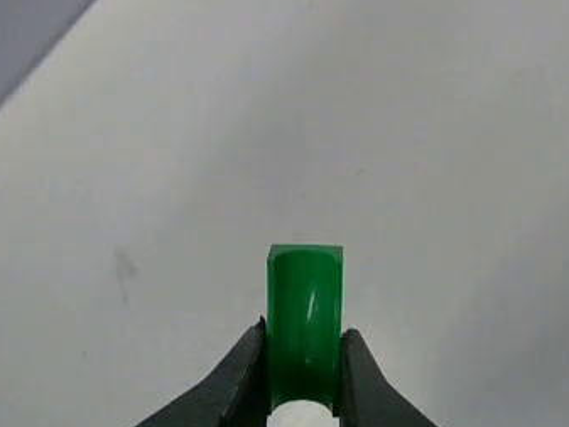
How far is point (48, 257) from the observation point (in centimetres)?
51.6

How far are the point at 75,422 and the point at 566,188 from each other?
1.278 ft

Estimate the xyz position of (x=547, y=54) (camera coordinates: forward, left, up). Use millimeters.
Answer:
(472, -190, 114)

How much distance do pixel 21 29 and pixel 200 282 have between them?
234 millimetres

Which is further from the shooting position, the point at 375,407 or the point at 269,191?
the point at 269,191

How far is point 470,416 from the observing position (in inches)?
16.83

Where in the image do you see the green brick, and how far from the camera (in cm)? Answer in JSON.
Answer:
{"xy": [304, 308], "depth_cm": 14.0}

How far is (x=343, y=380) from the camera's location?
0.124 meters

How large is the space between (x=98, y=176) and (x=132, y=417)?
185mm

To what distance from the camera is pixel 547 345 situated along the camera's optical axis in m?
0.427

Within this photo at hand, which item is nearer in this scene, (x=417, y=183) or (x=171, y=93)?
(x=417, y=183)

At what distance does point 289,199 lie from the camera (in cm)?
48.7

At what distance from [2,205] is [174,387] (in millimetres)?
202

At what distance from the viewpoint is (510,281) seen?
442 millimetres

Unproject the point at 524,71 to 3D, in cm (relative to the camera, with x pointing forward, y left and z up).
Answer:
(47.2, -17.3, 10.2)

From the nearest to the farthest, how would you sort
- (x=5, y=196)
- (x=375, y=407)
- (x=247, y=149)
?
(x=375, y=407) < (x=247, y=149) < (x=5, y=196)

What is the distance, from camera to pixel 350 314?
0.459m

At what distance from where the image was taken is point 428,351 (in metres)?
0.443
